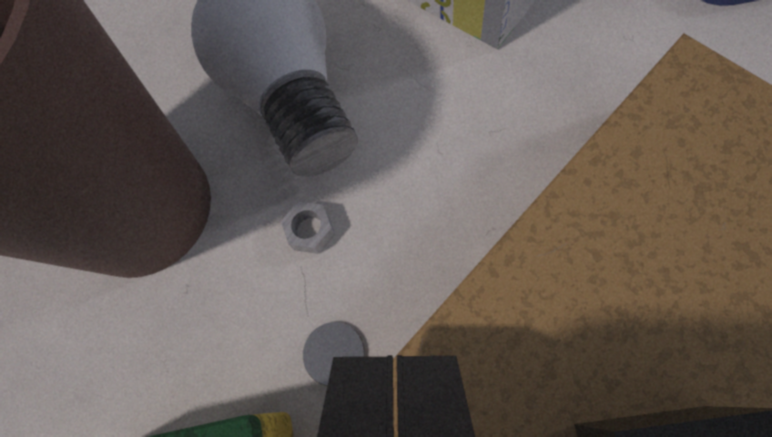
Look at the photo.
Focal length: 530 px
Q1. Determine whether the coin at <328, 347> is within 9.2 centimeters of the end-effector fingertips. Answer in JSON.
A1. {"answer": true}

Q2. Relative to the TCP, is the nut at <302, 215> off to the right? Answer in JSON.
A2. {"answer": false}

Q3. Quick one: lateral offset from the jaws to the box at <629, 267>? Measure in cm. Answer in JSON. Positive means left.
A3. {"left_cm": -6.2}

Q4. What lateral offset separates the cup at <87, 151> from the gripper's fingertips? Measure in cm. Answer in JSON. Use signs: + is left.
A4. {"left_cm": 7.1}

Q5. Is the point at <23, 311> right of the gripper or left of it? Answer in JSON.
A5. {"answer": "left"}

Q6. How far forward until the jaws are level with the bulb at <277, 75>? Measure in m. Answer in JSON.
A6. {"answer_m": 0.078}

